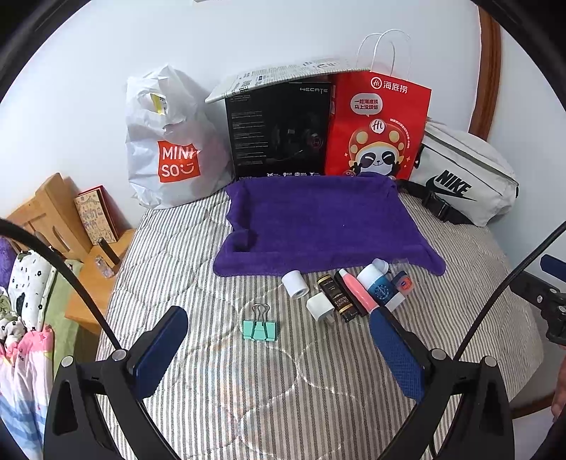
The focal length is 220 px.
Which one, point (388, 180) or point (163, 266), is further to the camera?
point (388, 180)

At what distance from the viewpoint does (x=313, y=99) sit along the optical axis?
354 mm

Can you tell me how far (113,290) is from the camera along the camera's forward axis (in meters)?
0.312

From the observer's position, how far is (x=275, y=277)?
328 millimetres

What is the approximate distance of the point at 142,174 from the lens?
0.373 meters

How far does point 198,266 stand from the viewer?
1.139 ft

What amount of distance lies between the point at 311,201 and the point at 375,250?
182 mm

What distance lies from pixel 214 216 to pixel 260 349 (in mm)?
280

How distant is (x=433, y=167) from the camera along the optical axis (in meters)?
0.410

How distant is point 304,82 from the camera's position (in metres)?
0.326

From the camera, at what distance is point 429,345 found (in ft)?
0.768

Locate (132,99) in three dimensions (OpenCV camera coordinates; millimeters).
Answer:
(-241, -240, 235)

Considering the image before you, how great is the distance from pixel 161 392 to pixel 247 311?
174 millimetres

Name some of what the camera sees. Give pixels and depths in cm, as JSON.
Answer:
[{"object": "striped bedcover", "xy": [219, 386], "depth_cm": 22.2}, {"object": "purple towel", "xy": [325, 226], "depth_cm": 39.0}, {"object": "dark tube", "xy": [336, 297], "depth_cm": 29.1}, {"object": "teal binder clip", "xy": [258, 327], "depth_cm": 26.4}, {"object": "pink tube", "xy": [356, 292], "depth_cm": 28.4}]

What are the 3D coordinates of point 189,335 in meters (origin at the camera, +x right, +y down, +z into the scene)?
(-0.125, 0.126, 0.267)

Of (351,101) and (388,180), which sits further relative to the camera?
(388,180)

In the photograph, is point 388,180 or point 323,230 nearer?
point 323,230

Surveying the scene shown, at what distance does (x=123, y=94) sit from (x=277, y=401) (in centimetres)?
72.7
